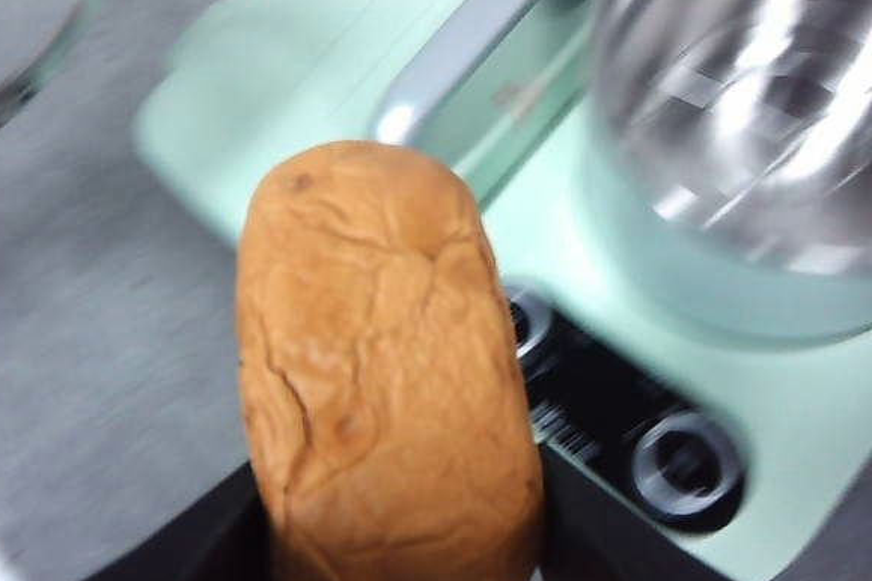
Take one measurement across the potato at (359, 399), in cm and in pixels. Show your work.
Physical size ≈ 4.4 cm
Opposite edges: (245, 417), (522, 374)
Apparent size = √((522 - 245)² + (417 - 374)²) = 280 px
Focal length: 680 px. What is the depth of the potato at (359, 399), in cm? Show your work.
Distance from the camera = focal length · physical size / apparent size = 680 · 4.4 / 280 = 10.7 cm
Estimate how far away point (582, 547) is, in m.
0.091
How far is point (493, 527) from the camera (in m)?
0.099
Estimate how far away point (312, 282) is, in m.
0.105
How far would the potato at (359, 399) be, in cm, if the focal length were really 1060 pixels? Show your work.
Distance from the camera = focal length · physical size / apparent size = 1060 · 4.4 / 280 = 16.7 cm
